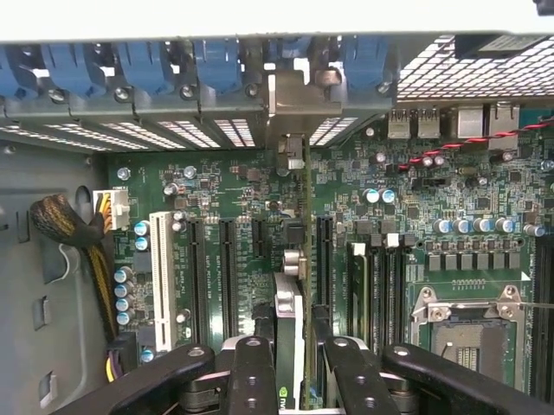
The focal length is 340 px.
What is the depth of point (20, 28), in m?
0.064
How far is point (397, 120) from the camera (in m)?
0.198
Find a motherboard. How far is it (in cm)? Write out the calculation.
Pixel: (421, 255)
Edges: (129, 229), (534, 260)
Span in pixels = √((534 − 129)² + (260 − 229)²) = 406 px
Real span ≈ 26.4 cm
Distance = focal length × real span / span in pixels = 340 × 26.4 / 406 = 22.1 cm
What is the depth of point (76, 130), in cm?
12.9
